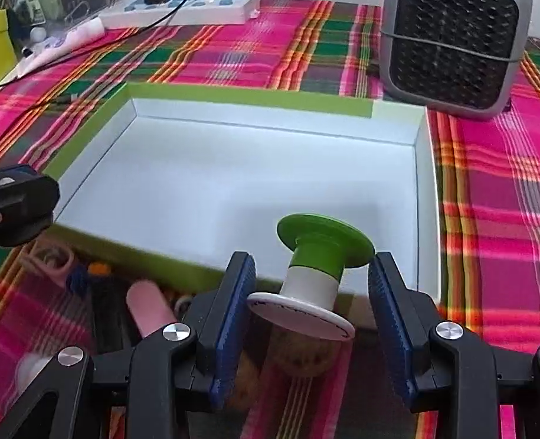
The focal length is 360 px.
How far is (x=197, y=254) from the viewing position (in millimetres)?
205

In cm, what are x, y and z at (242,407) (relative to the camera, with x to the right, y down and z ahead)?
(-1.4, 8.2, 14.4)

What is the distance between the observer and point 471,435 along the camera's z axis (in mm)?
47

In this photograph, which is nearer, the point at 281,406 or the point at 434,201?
the point at 281,406

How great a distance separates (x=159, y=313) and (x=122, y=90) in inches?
7.66

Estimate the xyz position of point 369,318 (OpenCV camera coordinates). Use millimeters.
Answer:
(45, 47, 160)

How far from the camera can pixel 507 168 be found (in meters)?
0.23

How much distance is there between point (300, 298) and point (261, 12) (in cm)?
46.6

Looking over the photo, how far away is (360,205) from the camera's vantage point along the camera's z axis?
21.8 cm

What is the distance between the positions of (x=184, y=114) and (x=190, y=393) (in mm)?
252

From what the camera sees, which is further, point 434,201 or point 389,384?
point 434,201

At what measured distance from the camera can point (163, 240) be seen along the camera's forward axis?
0.21 meters

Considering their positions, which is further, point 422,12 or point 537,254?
point 422,12

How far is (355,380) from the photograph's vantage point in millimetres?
155

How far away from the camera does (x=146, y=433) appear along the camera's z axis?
0.174 ft

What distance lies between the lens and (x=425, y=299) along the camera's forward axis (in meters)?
0.09

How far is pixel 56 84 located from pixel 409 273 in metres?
0.42
